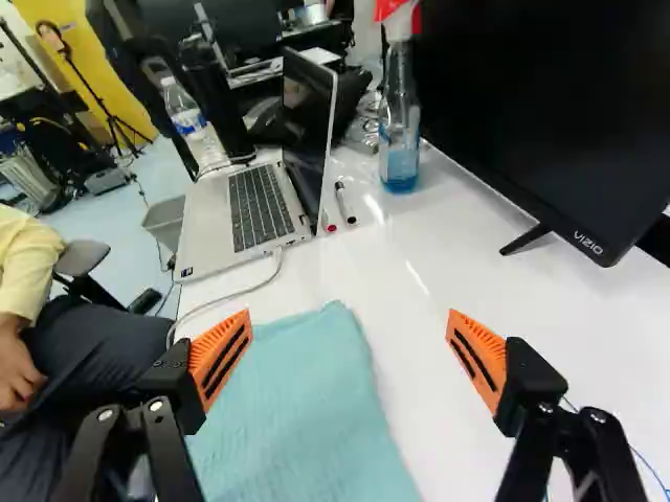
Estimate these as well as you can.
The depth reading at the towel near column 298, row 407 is 0.23 meters.
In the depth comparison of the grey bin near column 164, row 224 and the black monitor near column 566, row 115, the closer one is the black monitor.
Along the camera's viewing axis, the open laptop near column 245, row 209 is 0.48 meters out.
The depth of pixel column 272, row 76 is 1.49 meters.
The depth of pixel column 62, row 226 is 2.15 meters.
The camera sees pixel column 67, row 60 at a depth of 2.47 meters.
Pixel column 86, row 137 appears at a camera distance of 2.36 meters.
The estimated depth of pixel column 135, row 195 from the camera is 2.32 meters.
